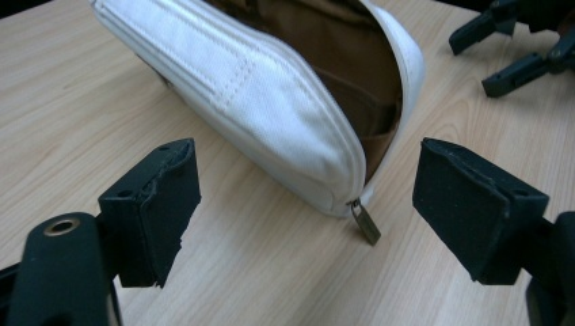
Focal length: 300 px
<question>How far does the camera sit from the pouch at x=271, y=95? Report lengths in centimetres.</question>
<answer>11.0 cm</answer>
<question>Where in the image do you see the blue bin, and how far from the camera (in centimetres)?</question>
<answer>I can't see the blue bin here.</answer>
